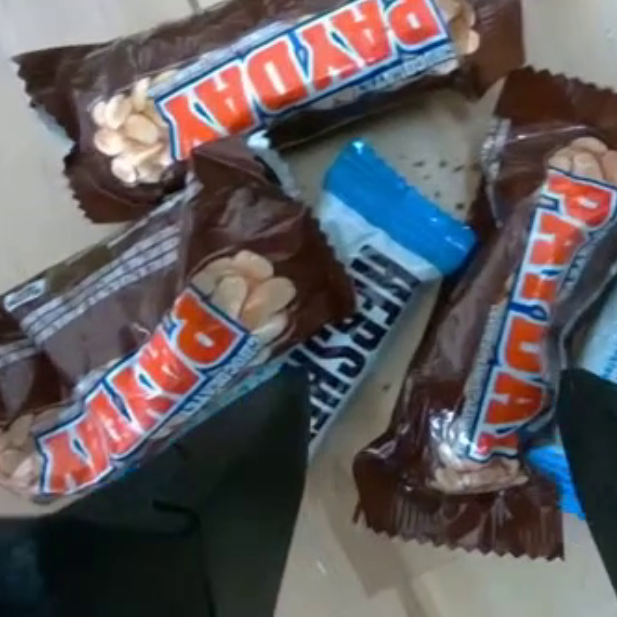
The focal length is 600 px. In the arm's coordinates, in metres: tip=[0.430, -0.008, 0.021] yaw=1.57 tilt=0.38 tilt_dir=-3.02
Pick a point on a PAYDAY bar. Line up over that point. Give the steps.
PAYDAY bar: at (528, 337)
Spot straight below the gripper: (438, 393)
Offset right in the picture ~ 0.015 m
Offset up in the picture ~ 0.010 m
Picture right, in the arm's axes = (cos(yaw), sin(yaw)) = (cos(1.57), sin(1.57)) = (0.001, 1.000)
Picture up, in the arm's axes = (-sin(yaw), cos(yaw)) = (-1.000, 0.001)
Move = offset right * picture right + offset up * picture up = 0.015 * (0.001, 1.000) + 0.010 * (-1.000, 0.001) = (-0.010, 0.015) m
New position = tip + move = (0.430, -0.008) + (-0.010, 0.015) = (0.420, 0.007) m
Distance to move = sqrt((-0.010)**2 + 0.015**2) = 0.018 m
Lined up already (within 0.02 m)? 0.018 < 0.02, so yes
